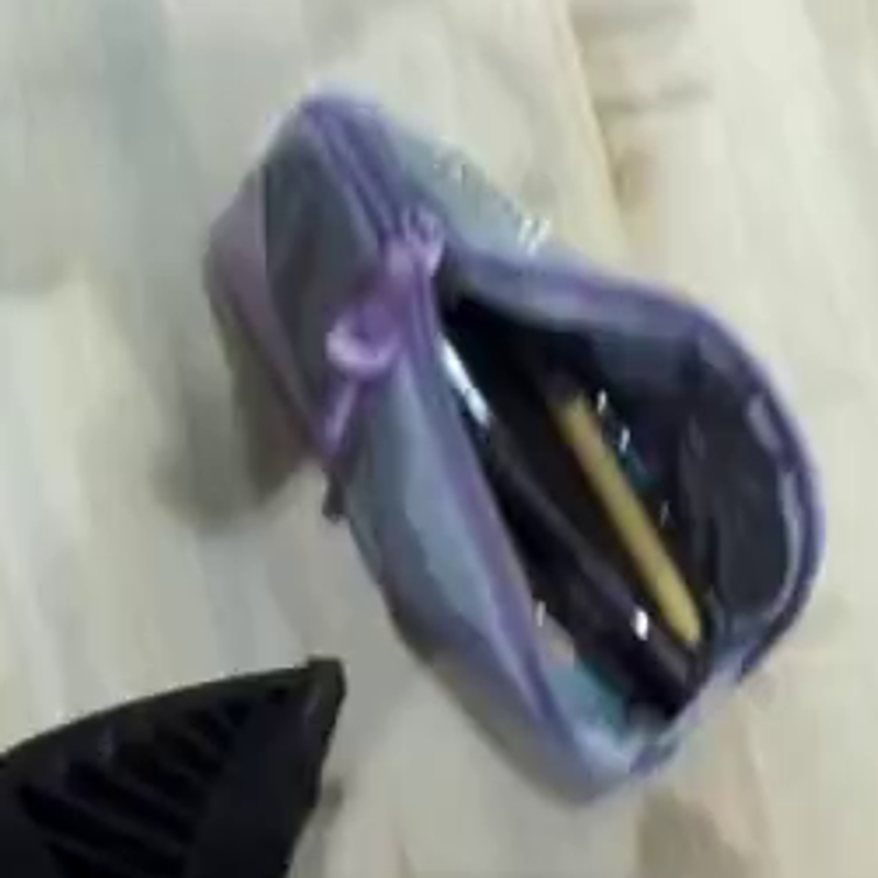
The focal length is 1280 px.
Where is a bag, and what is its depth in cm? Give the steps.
Location: (505, 383)
Endpoints: (253, 175), (748, 669)
Size in pixels = sqrt((748 - 253)^2 + (669 - 175)^2) = 699 px
Actual size: about 21.0 cm
Depth = focal length * actual size / size in pixels = 1280 * 21.0 / 699 = 38.5 cm
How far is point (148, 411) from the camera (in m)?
0.402
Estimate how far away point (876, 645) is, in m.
0.449
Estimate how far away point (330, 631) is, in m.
0.405
